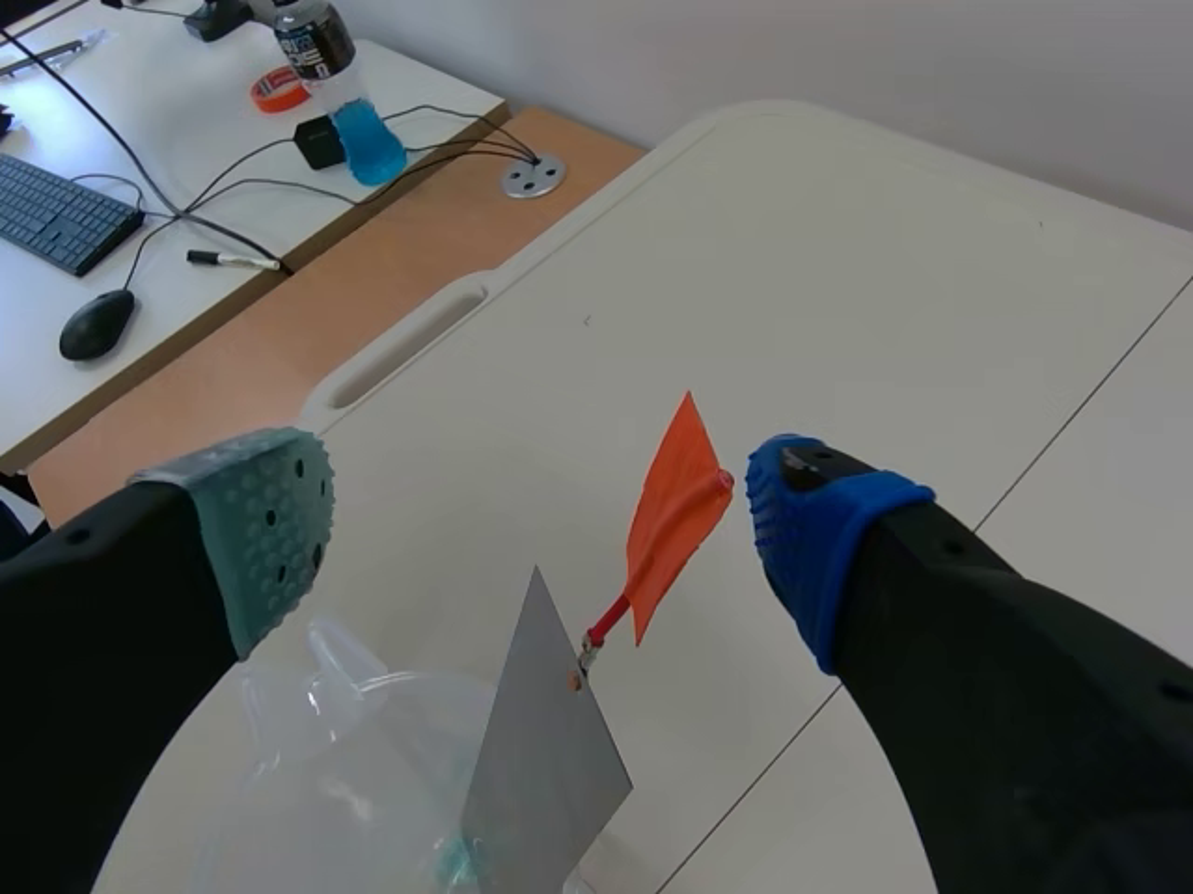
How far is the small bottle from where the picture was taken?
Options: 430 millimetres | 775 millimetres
775 millimetres
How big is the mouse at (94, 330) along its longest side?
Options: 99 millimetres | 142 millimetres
99 millimetres
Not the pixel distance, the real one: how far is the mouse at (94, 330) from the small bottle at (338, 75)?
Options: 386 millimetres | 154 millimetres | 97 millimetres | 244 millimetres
386 millimetres
